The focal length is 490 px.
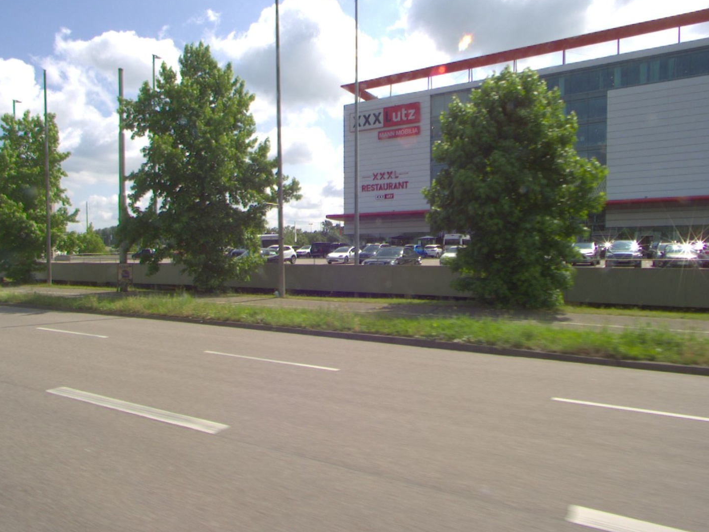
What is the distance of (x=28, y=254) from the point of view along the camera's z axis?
2835cm

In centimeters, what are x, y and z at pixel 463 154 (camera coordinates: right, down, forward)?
(294, -289, 1346)

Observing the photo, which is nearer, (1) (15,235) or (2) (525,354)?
(2) (525,354)

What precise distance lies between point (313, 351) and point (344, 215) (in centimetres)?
7027

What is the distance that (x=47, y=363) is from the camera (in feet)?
24.9

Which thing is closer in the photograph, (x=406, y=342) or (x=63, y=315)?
(x=406, y=342)

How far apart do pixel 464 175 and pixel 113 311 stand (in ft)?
36.4

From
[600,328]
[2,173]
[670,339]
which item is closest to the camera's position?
[670,339]

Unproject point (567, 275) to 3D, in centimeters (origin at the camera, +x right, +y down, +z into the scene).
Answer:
(582, 26, 1376)

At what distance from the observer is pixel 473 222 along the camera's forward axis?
14604 millimetres

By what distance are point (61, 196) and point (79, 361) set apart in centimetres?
2772

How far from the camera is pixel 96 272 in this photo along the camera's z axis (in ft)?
113

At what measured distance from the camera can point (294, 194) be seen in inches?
830

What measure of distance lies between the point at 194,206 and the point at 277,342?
1231 cm

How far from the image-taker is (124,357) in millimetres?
8112

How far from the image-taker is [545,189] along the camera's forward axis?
13554mm

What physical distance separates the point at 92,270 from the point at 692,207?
65.3m

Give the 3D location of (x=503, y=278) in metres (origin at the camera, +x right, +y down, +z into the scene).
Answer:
(4.19, 0.33, 14.09)

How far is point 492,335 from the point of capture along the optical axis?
368 inches

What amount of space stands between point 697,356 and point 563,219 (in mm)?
6724

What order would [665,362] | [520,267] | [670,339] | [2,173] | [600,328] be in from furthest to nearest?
[2,173], [520,267], [600,328], [670,339], [665,362]

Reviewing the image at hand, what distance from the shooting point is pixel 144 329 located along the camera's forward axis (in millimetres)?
11451
